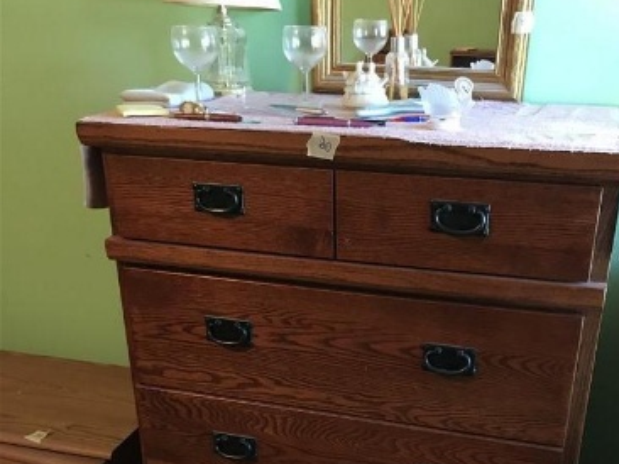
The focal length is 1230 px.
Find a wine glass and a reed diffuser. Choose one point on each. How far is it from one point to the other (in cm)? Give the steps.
Wine glass: at (195, 48), depth: about 249.0 cm
Reed diffuser: at (403, 24), depth: about 255.6 cm
Offset across the image: about 42.9 cm
Depth offset = 255.6 - 249.0 = 6.6 cm
Total distance = sqrt(offset across the image^2 + depth offset^2) = sqrt(42.9^2 + 6.6^2) = 43.4 cm
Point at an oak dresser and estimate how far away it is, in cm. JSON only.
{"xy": [367, 393], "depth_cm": 239.6}
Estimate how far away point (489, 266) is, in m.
2.223
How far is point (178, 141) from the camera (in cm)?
226.9
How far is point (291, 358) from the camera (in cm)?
240.8
